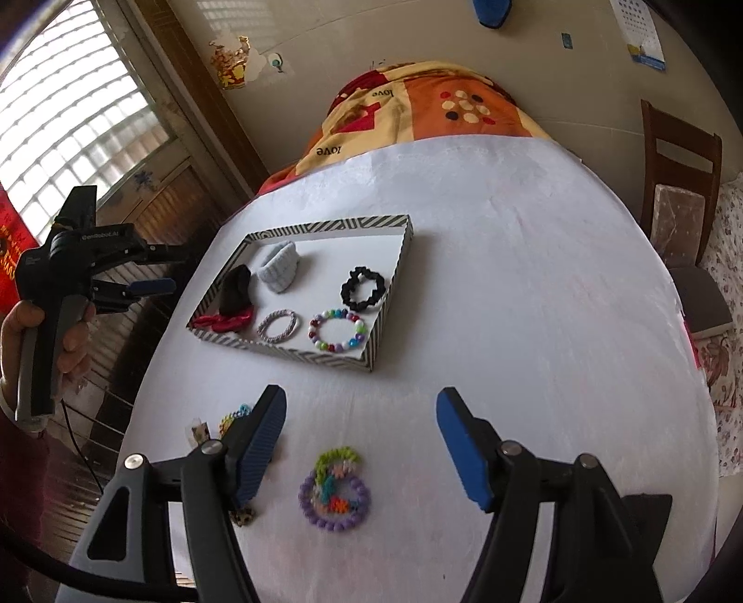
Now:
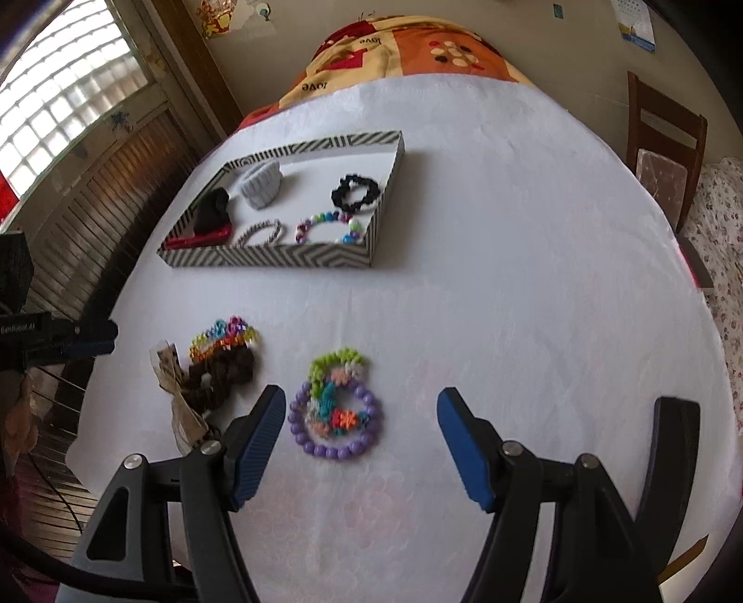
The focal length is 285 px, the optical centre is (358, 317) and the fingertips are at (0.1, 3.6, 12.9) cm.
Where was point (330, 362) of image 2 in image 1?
[332, 457]
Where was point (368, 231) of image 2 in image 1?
[371, 336]
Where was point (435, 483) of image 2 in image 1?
[407, 555]
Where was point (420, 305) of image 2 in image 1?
[411, 413]
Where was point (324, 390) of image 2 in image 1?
[326, 480]
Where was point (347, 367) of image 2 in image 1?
[345, 463]
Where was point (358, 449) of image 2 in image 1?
[349, 526]
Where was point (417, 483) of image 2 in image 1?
[391, 553]
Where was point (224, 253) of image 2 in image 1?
[246, 344]
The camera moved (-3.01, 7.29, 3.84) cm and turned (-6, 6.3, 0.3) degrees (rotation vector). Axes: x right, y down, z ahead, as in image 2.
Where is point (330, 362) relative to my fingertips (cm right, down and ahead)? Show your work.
In image 1: (332, 457)
Lens distortion: too large to triangulate
Estimated depth ~ 21.7 cm
Right of the camera = (x - centre x) * depth / focal length = (330 - 358) * 21.7 / 285 = -2.1 cm
Down from the camera = (y - centre y) * depth / focal length = (362 - 317) * 21.7 / 285 = 3.4 cm
Offset = (right, down, depth) - fingertips = (-2.1, 3.4, 21.7) - (0.1, 3.6, 12.9) = (-2.2, -0.2, 8.8) cm
Between the fingers? no
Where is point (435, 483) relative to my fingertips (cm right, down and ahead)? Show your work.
In image 1: (407, 555)
Lens distortion: too large to triangulate
Estimated depth ~ 16.2 cm
Right of the camera ~ 5.2 cm
Down from the camera ~ 11.1 cm
Offset = (right, down, depth) - fingertips = (5.2, 11.1, 16.2) - (0.1, 3.6, 12.9) = (5.1, 7.5, 3.3) cm
Between the fingers? no
